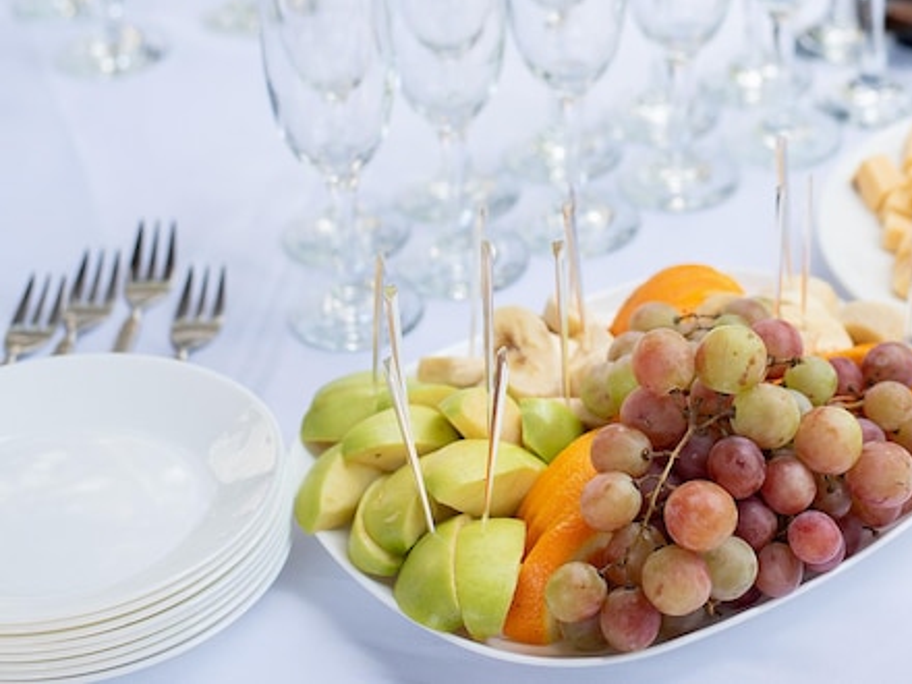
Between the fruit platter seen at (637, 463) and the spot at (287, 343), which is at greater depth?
the spot at (287, 343)
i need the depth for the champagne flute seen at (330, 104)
115.0 cm
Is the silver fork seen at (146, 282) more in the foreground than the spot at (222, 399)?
no
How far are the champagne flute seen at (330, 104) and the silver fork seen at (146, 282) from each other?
16.2 cm
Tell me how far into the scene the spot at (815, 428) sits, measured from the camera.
97.0 cm
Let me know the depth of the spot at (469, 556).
98.2 cm
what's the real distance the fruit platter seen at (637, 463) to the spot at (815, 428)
7.0 cm
